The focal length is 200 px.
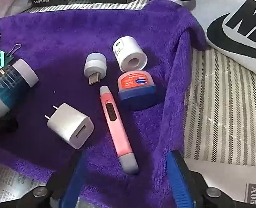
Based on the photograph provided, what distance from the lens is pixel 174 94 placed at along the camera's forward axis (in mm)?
157

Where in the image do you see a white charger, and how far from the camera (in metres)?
(72,125), 0.154 metres

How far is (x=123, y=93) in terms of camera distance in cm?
17.4

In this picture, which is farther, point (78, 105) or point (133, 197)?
point (78, 105)

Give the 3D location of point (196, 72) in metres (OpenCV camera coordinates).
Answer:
(0.078, -0.036, 0.211)

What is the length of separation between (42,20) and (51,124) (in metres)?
0.191

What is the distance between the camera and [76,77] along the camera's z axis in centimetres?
21.8

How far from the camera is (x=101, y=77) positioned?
8.01 inches

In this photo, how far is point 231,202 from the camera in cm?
6.7

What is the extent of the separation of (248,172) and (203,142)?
0.050 meters

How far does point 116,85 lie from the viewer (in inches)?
8.03

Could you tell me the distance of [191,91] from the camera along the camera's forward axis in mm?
198

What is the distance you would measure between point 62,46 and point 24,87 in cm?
8.6

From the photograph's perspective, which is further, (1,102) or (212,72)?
(212,72)

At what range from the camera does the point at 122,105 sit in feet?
0.623

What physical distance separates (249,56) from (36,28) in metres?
0.300

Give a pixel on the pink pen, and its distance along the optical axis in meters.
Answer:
(116, 127), 0.162 meters

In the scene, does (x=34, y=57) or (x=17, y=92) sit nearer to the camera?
(x=17, y=92)

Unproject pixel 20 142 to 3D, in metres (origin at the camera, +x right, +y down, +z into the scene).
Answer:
(-0.111, 0.039, 0.179)
